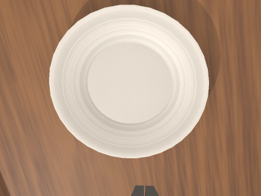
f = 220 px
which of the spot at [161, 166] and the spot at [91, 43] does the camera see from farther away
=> The spot at [161, 166].
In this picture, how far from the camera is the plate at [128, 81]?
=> About 23.8 cm.
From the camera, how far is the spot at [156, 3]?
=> About 21.3 cm.
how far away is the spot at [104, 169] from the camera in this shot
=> About 28.2 cm.
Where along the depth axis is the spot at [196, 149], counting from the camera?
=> About 26.4 cm.
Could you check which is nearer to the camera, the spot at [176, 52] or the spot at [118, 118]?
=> The spot at [176, 52].
